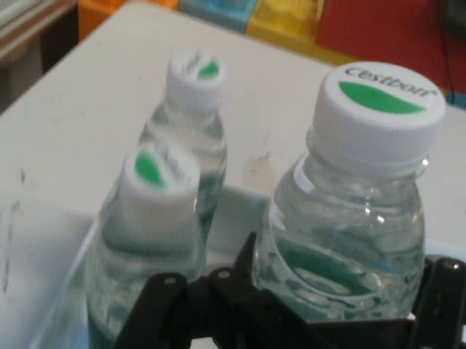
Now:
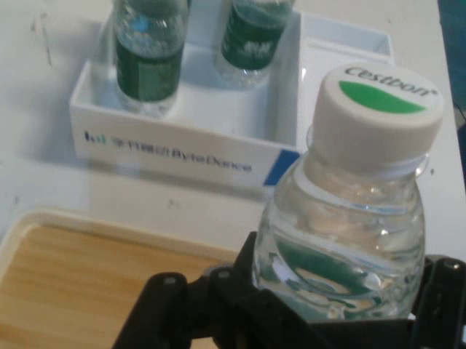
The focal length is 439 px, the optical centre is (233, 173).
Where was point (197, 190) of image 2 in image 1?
out of view
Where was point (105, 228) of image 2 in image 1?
out of view
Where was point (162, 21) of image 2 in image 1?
hidden
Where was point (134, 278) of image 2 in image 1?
out of view
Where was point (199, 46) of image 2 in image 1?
[222, 254]
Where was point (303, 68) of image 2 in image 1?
hidden
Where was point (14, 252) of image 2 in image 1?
out of view
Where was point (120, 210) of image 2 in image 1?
out of view
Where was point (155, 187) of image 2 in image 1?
out of view
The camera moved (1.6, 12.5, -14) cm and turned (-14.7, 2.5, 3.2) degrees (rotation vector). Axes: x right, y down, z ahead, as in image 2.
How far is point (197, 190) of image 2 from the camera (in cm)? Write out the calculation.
Same point in image 1: out of view, so can't triangulate
Depth ≈ 42.8 cm
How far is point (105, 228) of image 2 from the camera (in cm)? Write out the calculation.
Same point in image 1: out of view, so can't triangulate
Depth ≈ 37.2 cm
